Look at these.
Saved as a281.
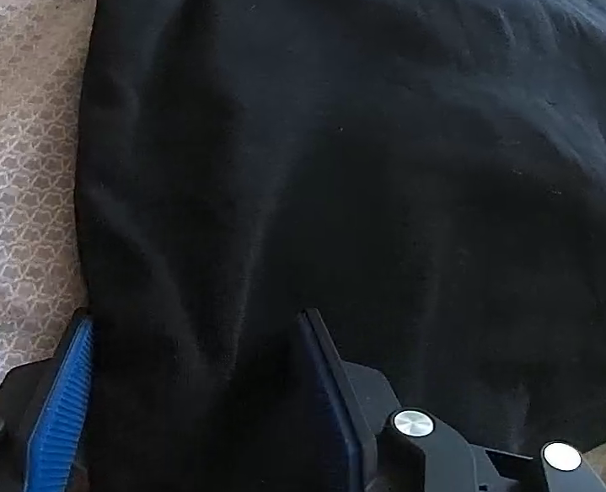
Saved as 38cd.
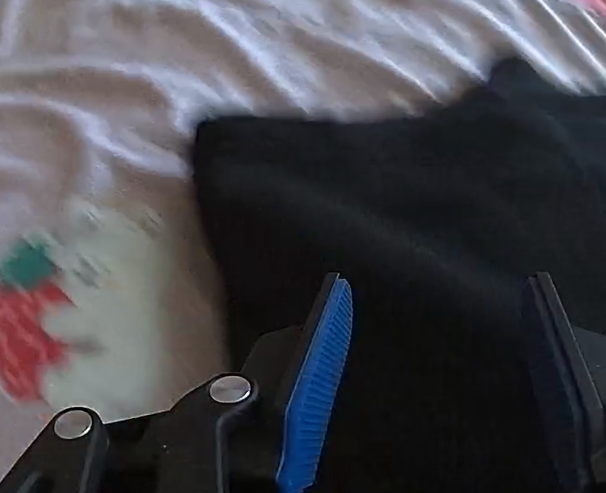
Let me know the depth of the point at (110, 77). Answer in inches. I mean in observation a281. 4.5 inches.
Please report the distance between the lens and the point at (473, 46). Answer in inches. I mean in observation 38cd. 11.1 inches.
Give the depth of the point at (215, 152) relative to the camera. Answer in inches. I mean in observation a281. 4.8 inches.
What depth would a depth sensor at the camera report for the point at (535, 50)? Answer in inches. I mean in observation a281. 8.0 inches.
